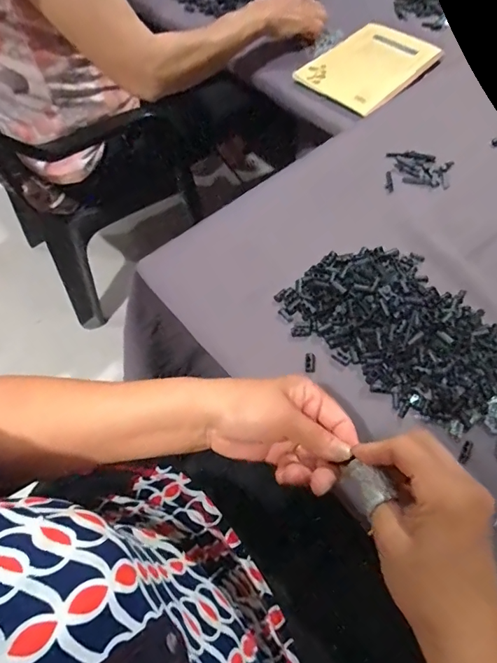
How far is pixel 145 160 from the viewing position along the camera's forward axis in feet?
2.715

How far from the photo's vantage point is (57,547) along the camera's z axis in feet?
0.766

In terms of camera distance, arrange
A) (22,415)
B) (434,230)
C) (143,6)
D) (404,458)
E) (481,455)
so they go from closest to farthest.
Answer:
(404,458) < (22,415) < (481,455) < (434,230) < (143,6)

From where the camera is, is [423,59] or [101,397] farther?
[423,59]

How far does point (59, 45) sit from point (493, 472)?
2.577ft

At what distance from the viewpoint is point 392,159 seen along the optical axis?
0.588 metres

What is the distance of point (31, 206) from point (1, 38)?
0.288 metres

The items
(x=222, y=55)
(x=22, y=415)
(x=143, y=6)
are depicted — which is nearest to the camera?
(x=22, y=415)

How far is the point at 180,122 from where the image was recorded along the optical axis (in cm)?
80.3

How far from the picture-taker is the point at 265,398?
32.8 centimetres

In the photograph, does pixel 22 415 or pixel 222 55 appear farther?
pixel 222 55

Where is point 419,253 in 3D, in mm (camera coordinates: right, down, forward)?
(200, -91, 512)

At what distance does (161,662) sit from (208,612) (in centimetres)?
10.3

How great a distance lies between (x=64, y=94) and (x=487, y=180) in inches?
25.21

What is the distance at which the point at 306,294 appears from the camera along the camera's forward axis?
1.561 feet

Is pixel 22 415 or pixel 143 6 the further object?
pixel 143 6

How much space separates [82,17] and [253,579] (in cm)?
68.5

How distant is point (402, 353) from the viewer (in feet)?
1.408

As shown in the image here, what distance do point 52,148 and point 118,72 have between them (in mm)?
170

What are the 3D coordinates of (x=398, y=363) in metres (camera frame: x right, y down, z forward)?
(0.146, 0.031, 0.428)

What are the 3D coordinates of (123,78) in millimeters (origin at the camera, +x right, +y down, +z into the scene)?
(-173, -350, 610)

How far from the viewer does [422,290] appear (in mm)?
461

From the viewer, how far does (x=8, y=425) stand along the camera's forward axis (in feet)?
1.080
